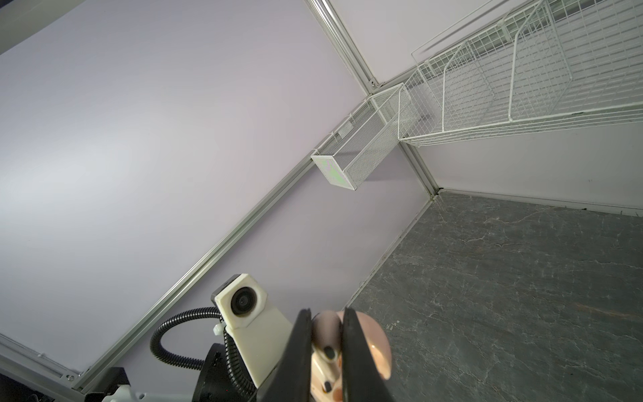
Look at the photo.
- How much distance separates the camera from the held earbud @ (x=326, y=330)?
- The held earbud @ (x=326, y=330) sits about 89 mm away.
- How much distance separates the camera from the surface at (x=439, y=309)?
- The surface at (x=439, y=309) sits about 503 mm away.
- How much distance separates the camera from the surface at (x=319, y=55)?
- The surface at (x=319, y=55) sits about 657 mm away.
